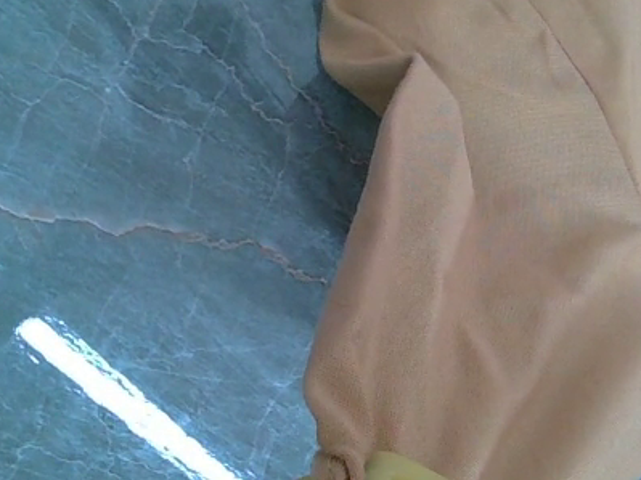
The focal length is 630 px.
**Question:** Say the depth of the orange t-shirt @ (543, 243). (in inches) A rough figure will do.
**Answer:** 7 inches.

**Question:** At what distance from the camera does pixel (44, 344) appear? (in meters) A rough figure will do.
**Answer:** 0.16 meters.

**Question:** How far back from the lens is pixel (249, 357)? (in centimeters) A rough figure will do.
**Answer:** 18 centimeters.

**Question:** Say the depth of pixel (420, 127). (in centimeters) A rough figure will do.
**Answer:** 16 centimeters.

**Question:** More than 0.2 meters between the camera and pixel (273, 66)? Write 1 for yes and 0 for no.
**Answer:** 0

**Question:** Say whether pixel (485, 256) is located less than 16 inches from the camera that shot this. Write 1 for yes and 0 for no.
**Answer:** 1

